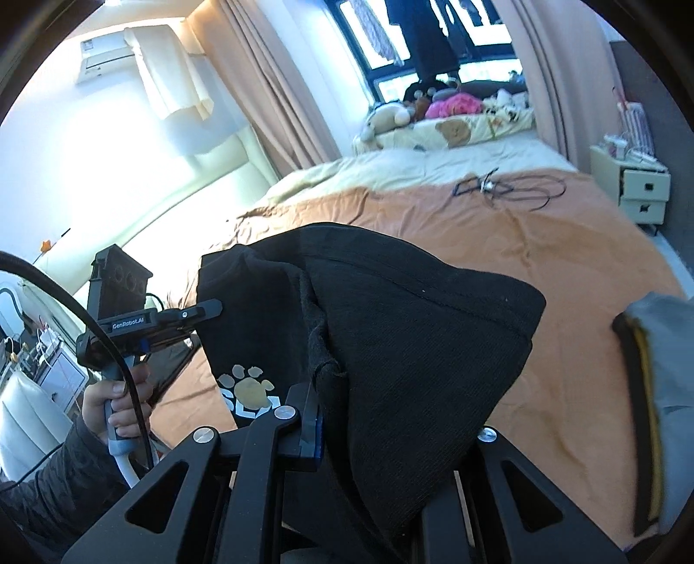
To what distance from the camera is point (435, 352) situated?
87mm

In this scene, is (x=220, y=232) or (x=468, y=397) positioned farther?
(x=220, y=232)

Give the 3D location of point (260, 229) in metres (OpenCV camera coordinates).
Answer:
(-0.370, -0.274, 1.140)

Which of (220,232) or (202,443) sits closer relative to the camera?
(202,443)

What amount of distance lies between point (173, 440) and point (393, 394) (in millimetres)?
543

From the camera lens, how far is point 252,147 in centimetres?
163.7

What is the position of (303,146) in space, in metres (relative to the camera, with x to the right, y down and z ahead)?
(-0.258, -0.891, 1.512)

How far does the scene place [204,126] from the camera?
55.03 inches

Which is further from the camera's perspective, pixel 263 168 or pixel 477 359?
pixel 263 168

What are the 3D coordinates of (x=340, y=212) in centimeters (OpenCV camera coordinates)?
(-1.7, -28.6, 96.1)

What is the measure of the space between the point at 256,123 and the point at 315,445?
1921 millimetres

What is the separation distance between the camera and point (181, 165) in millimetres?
1312

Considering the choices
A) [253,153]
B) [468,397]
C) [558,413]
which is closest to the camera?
[468,397]

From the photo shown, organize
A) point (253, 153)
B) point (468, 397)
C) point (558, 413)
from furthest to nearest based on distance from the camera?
point (253, 153) → point (558, 413) → point (468, 397)

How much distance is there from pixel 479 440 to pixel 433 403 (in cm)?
1.8

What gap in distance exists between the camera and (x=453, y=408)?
7.0cm

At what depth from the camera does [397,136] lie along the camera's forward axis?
138.3cm

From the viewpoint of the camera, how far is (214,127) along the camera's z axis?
1.46m

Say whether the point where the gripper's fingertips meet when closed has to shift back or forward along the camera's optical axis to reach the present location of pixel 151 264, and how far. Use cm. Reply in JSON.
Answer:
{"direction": "forward", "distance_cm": 103.0}

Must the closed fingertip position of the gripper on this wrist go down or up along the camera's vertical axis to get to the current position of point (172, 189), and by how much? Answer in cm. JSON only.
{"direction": "up", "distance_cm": 62.7}

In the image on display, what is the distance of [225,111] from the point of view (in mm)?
1496

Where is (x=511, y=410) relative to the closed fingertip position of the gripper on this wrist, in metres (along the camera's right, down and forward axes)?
(0.195, 0.103, 0.132)

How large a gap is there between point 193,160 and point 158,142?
27.0 centimetres

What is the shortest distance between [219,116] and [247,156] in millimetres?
383

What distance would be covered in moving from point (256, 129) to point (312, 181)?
2.521 ft

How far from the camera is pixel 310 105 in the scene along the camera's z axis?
1355mm

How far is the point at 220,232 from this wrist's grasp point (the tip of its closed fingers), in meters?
1.27
